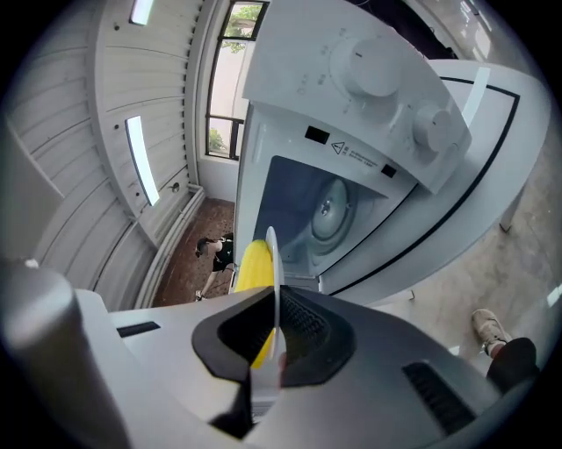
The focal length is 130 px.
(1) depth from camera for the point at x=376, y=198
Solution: 191 mm.
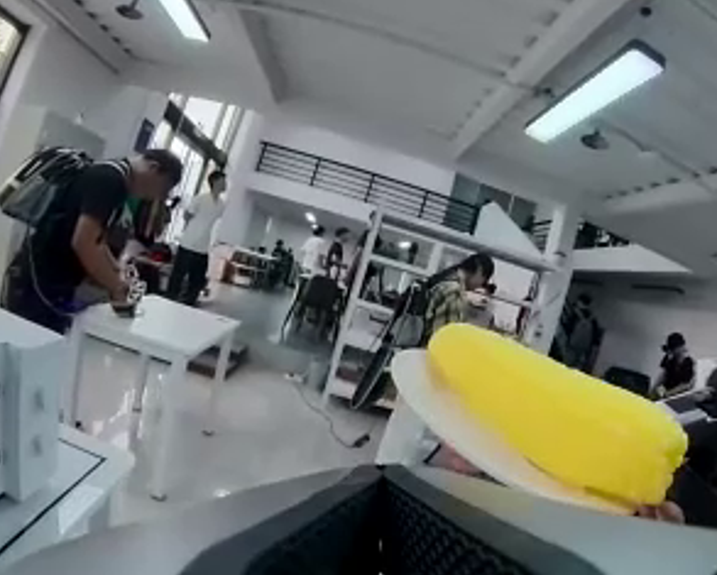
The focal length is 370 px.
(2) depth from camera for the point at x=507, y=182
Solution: 3886 mm.
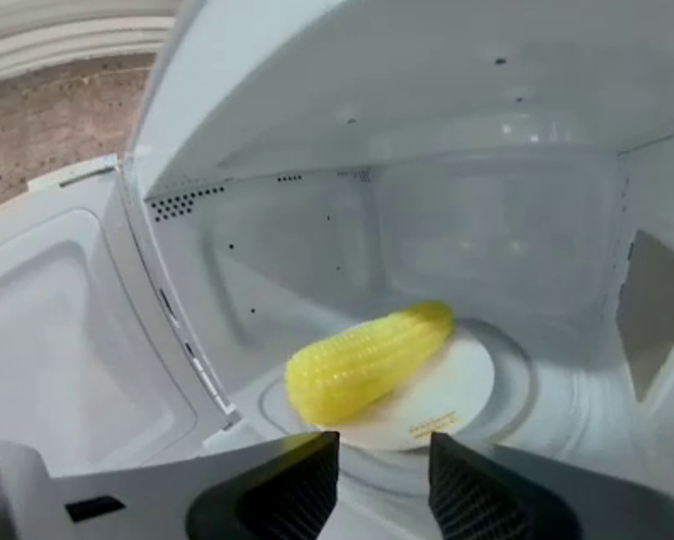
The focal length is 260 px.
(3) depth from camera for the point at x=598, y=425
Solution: 91 mm.
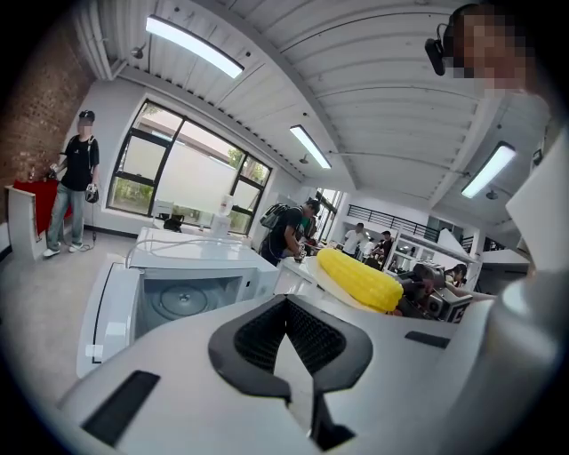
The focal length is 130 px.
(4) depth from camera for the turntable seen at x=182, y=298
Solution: 404 mm.
